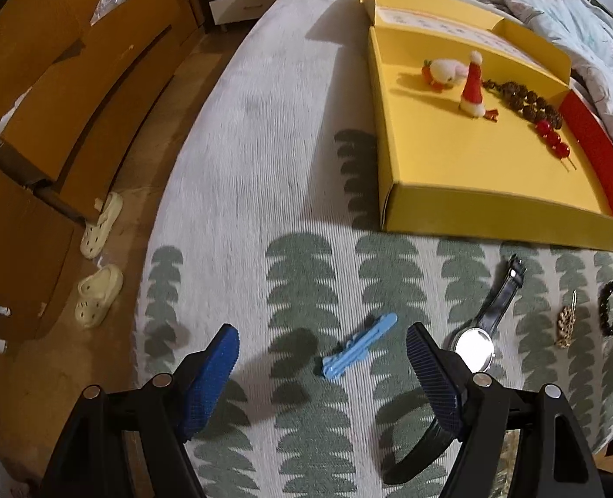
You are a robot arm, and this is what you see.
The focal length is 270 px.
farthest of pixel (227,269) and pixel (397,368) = pixel (227,269)
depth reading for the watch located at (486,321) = 6.4 inches
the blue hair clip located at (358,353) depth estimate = 6.0 inches
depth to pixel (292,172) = 8.2 inches
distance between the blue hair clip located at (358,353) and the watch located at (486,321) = 4.1 inches
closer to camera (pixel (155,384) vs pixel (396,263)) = pixel (155,384)
